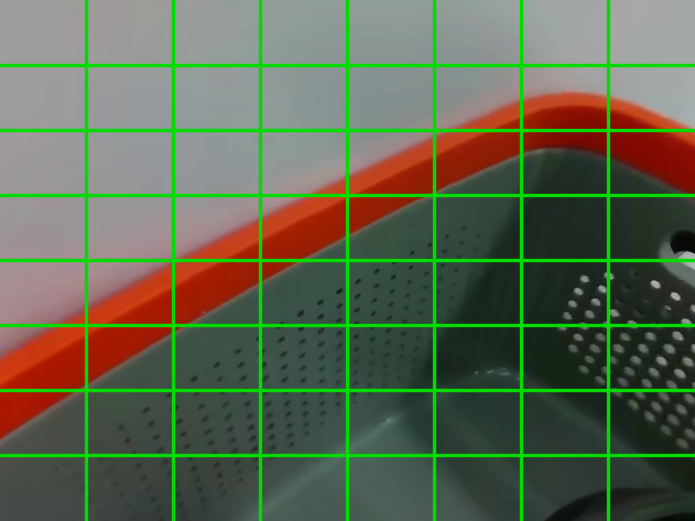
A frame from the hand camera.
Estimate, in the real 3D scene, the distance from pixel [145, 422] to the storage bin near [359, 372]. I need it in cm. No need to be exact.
Pixel [145, 422] and the storage bin near [359, 372] sit about 12 centimetres from each other.
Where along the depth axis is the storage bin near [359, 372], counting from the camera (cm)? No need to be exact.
The distance between the lens and the storage bin near [359, 372] is 34 centimetres.
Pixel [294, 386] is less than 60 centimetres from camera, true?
Yes.
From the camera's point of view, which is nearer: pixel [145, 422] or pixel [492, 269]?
Of pixel [145, 422] and pixel [492, 269], the lower depth value goes to pixel [145, 422].
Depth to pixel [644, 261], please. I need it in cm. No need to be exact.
Pixel [644, 261] sits 31 centimetres from the camera.
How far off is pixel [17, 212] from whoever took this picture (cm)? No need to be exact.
Along the camera's viewing axis, pixel [17, 212] is 19 centimetres out.
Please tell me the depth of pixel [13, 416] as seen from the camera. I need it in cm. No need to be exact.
The depth at pixel [13, 416] is 20 centimetres.
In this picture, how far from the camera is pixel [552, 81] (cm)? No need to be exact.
As far as I can tell, pixel [552, 81] is 30 centimetres from the camera.
